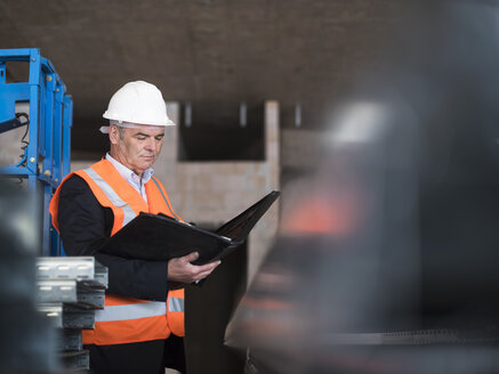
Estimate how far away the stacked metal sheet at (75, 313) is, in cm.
157.3
